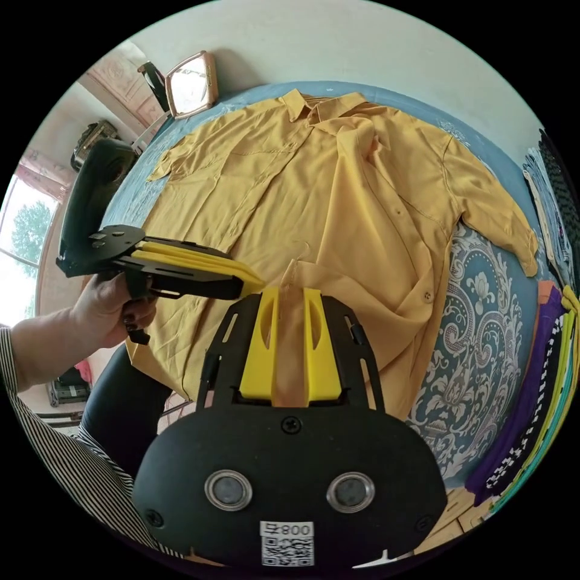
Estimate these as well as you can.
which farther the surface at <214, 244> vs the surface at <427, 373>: the surface at <214, 244>
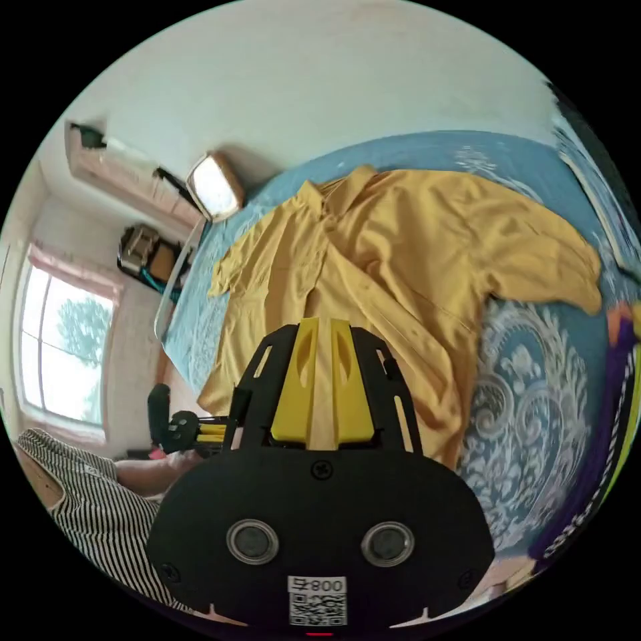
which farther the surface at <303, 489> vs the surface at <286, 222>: the surface at <286, 222>
